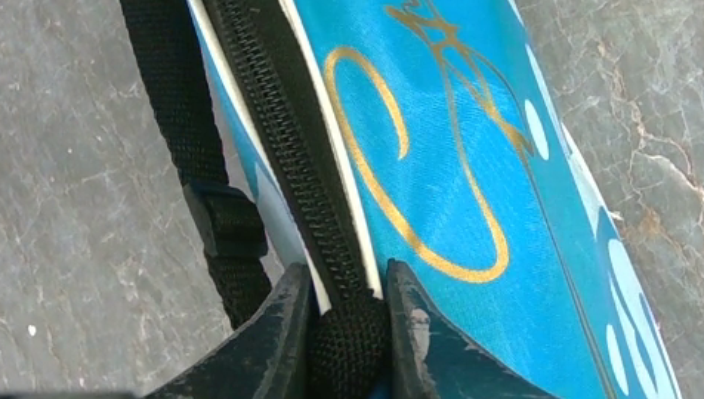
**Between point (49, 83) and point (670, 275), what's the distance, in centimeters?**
40.1 centimeters

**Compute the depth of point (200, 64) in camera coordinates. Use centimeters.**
16.4 centimeters

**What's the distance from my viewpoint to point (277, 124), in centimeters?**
12.3 centimeters

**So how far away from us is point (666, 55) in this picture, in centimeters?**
29.3 centimeters

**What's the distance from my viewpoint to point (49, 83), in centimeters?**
43.8 centimeters

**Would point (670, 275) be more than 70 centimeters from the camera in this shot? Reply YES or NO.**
NO

